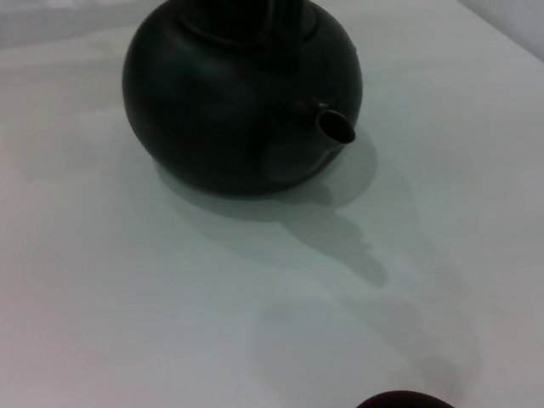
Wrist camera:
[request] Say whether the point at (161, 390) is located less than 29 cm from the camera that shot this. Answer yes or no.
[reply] yes
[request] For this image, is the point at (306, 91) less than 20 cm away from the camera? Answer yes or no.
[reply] no
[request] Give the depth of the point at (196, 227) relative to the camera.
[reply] 27 cm
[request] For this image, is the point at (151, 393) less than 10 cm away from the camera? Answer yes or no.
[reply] no
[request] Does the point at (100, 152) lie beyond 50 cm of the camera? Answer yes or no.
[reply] no
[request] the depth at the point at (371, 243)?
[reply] 27 cm
